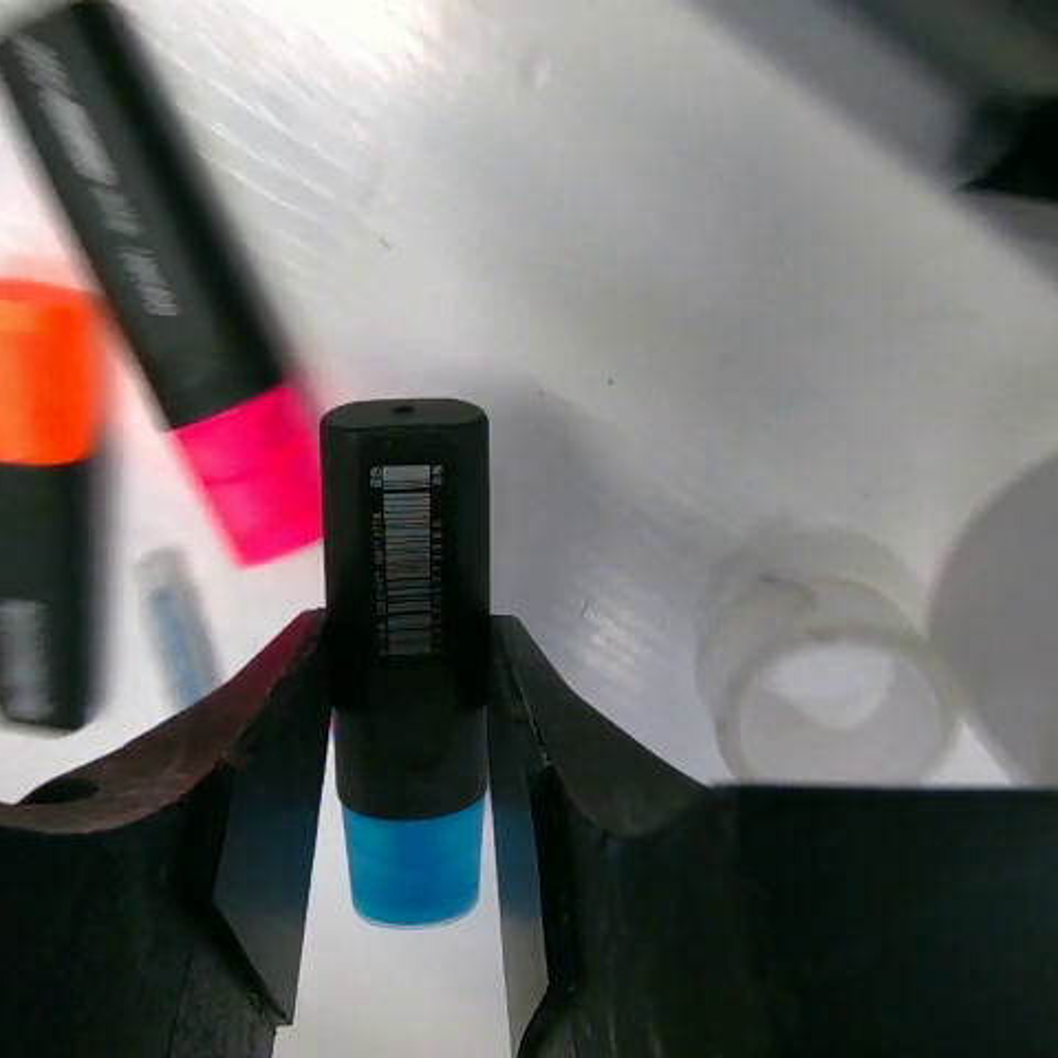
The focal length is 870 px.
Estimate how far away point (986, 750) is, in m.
0.20
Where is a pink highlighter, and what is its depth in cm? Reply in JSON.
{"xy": [106, 137], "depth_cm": 14.6}
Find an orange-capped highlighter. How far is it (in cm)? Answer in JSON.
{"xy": [18, 336], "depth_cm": 16.0}
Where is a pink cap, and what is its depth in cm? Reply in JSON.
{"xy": [254, 457], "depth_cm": 16.8}
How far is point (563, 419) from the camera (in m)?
0.18
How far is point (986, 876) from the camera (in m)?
0.03
